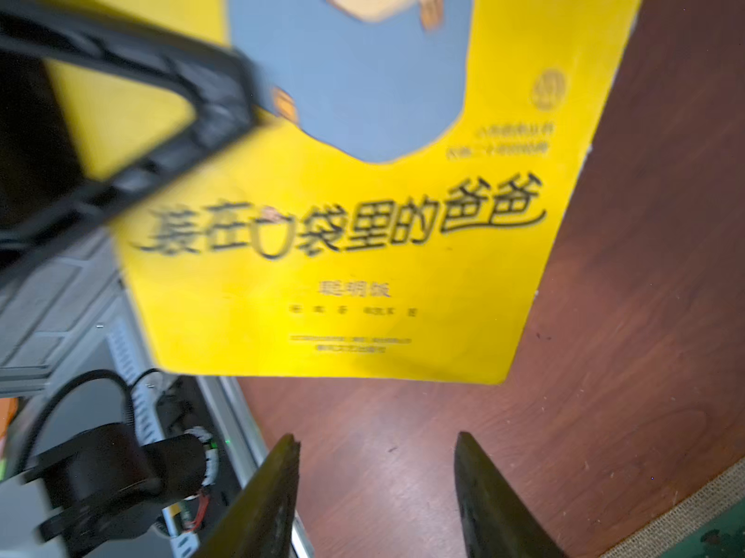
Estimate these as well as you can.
L/R of the yellow cartoon book at (348, 249) w.r.t. gripper: Left
Image vertical correction to aim the jaws at the yellow cartoon book at (348, 249): Up
the yellow cartoon book at (348, 249) distance along gripper axis: 0.034 m
